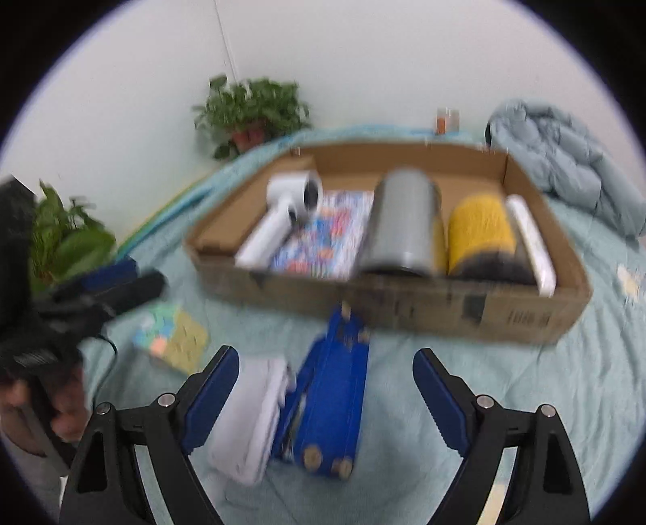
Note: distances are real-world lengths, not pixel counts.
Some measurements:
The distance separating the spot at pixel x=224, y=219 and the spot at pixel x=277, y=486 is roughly 30.3 centimetres.
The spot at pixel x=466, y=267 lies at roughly 15.7 centimetres from the camera.
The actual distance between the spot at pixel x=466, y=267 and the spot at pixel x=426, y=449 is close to 13.3 centimetres.
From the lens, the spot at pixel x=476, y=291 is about 14.2 centimetres away.
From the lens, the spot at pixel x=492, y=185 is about 35.2 centimetres away.
